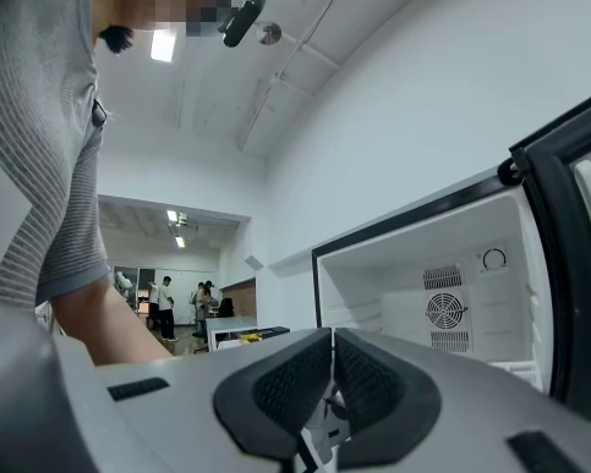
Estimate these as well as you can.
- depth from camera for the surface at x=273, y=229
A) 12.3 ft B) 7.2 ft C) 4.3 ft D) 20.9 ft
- B
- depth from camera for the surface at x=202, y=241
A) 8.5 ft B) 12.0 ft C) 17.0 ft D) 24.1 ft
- C
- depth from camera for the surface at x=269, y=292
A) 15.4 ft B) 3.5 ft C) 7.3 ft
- C
